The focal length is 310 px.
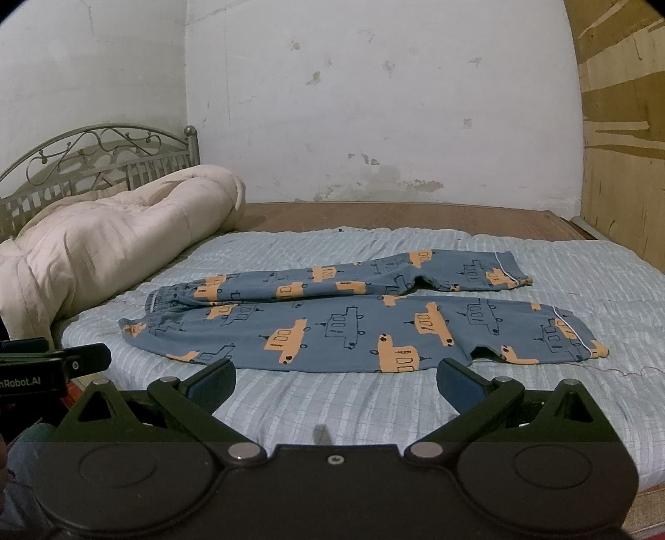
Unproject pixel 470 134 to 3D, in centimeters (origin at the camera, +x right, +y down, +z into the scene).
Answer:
(62.1, -70.3, 123.8)

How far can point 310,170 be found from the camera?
5.265 ft

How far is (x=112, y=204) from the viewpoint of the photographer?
96.5 centimetres

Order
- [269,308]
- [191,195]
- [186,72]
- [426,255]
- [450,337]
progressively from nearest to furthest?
[450,337] → [269,308] → [426,255] → [191,195] → [186,72]

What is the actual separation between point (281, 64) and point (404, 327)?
1.67 metres

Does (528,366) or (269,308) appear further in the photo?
(269,308)

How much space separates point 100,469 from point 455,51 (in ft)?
5.41

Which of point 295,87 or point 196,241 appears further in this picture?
point 295,87

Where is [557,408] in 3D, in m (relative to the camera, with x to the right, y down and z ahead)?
(0.059, 0.033, 0.063)

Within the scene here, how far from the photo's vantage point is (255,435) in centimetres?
22.4

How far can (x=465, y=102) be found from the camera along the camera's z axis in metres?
1.18

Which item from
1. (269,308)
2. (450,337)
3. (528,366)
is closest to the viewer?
(528,366)

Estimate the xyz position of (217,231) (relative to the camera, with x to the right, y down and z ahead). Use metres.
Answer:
(-0.437, -0.195, 1.070)

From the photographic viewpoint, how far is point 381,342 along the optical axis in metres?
0.34

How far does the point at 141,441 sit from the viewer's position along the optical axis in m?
0.05

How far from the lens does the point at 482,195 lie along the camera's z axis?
1.34 metres

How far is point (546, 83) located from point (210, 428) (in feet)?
5.48

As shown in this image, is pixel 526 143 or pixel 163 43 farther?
pixel 163 43

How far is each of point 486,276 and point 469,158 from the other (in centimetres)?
107.0

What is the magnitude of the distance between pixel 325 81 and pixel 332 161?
448 millimetres

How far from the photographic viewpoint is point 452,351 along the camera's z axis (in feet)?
1.00

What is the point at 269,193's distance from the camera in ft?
5.73

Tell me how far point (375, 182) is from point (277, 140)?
60.6 cm
